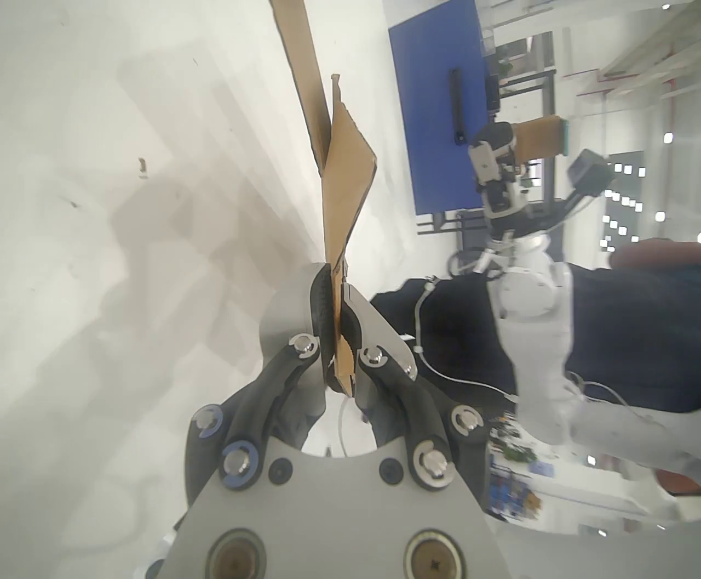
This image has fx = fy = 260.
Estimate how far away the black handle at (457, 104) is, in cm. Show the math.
Real size ≈ 13.9 cm
Edge pixels: (454, 68), (461, 144)
Size in the image = √((461 − 454)² + (144 − 68)²) = 76 px
Distance from the camera = focal length × real size / size in the image = 260 × 13.9 / 76 = 47.6 cm
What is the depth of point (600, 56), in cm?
450.4
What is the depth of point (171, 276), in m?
0.161
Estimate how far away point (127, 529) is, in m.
0.132
